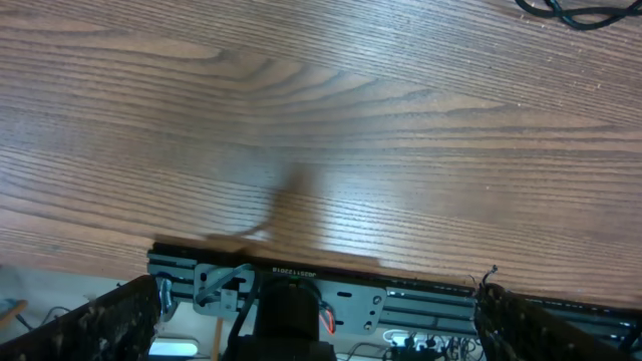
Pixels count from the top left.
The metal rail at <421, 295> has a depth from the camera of 35.9 cm.
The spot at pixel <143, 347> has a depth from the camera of 8.7 cm.
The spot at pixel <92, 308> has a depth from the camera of 7.0 cm.
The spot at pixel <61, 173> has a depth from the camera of 31.4 cm.
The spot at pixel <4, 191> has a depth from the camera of 32.1 cm.
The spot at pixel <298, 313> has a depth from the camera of 29.4 cm.
